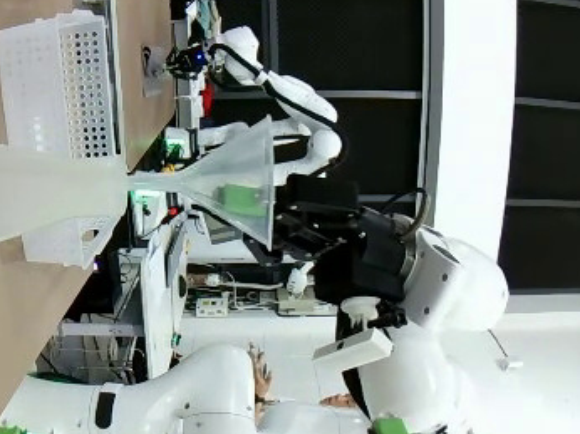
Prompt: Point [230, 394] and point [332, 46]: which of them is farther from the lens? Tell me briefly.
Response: Point [332, 46] is deeper.

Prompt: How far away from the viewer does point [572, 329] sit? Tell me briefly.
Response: Roughly 16.5 feet from the viewpoint.

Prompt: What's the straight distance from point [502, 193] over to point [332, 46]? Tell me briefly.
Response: About 5.9 feet, straight-line.

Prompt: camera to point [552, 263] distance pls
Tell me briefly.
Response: Point [552, 263] sits about 17.1 feet away.

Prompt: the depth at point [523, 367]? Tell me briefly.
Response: That's 14.7 feet.

